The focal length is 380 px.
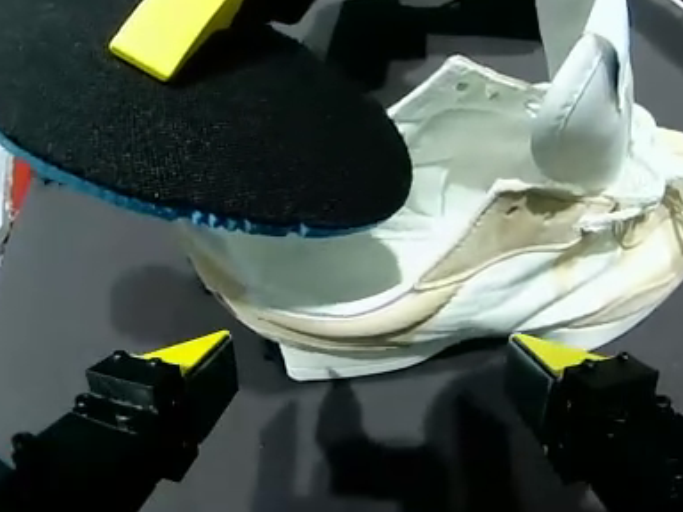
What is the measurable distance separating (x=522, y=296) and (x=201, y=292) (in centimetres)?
20.5

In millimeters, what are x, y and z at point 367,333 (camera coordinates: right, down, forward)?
(9, 27, 132)

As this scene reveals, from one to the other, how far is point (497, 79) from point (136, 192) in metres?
0.12

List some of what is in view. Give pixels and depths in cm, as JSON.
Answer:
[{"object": "shoe", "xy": [543, 224], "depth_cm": 10.4}]

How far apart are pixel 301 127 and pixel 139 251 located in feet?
0.81

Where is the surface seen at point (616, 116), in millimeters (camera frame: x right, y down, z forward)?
(71, -34, 73)

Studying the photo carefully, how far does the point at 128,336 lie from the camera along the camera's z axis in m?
0.25

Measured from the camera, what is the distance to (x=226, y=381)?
0.346ft

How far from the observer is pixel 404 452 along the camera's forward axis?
0.571ft

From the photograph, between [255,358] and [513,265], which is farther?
[255,358]

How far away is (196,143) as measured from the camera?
0.08 metres

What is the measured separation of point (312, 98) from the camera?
0.11 metres

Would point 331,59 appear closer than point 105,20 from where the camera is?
No

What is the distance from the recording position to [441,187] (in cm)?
17.4

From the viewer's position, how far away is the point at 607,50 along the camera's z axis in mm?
56

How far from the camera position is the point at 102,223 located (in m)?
0.32
